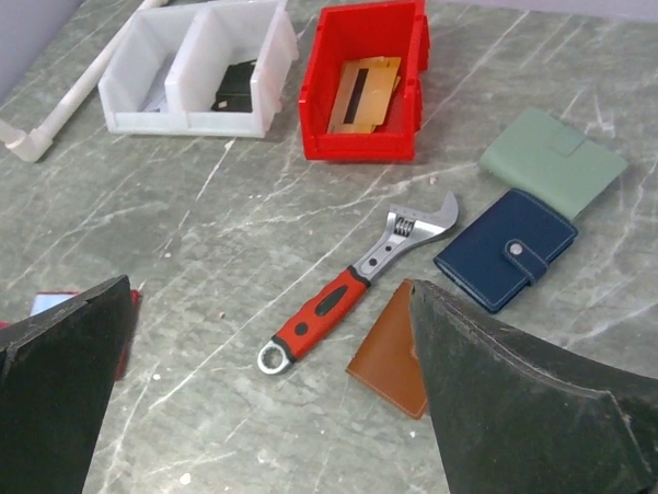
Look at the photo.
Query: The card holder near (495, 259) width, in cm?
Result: About 7.6 cm across.
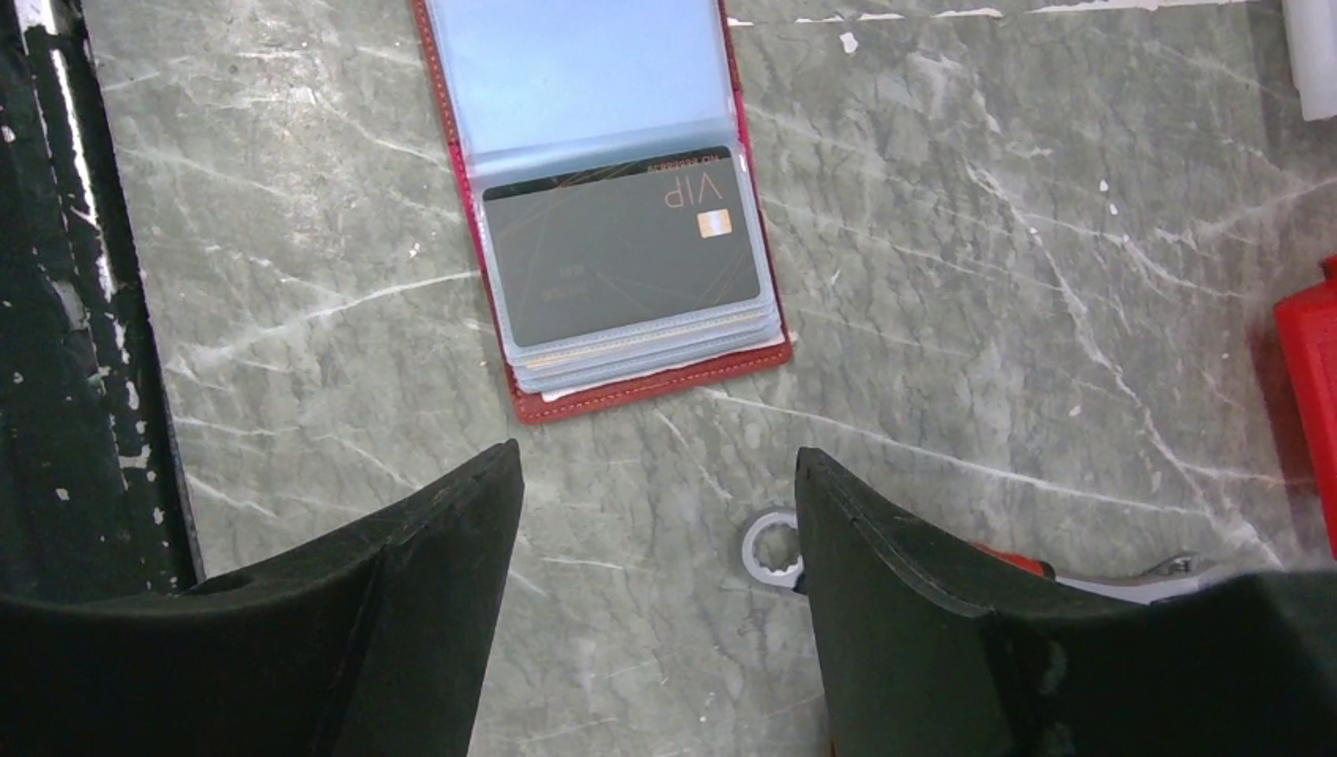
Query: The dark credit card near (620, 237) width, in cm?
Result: About 5.3 cm across.
